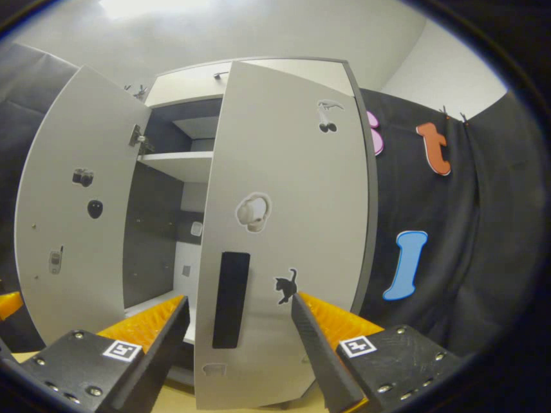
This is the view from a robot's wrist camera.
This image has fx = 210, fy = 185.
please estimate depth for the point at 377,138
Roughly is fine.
66 centimeters

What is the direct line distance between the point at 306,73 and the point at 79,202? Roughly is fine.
54 centimeters

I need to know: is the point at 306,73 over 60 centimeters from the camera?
no

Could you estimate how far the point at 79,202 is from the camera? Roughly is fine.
22 centimeters

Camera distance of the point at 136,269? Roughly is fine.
41 centimeters

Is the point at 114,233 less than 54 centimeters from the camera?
yes

